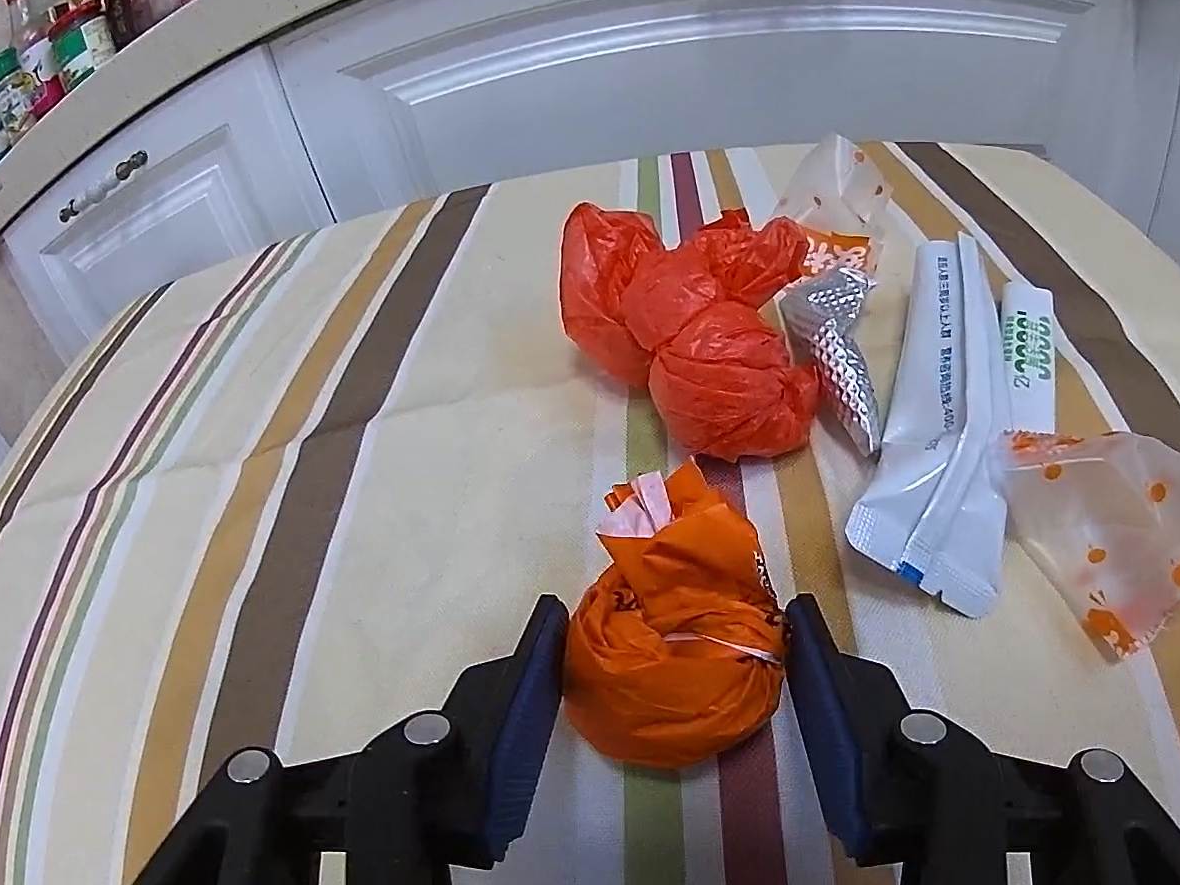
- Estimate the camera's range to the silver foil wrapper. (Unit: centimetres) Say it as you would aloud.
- seventeen centimetres
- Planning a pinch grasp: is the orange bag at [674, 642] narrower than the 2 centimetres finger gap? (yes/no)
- no
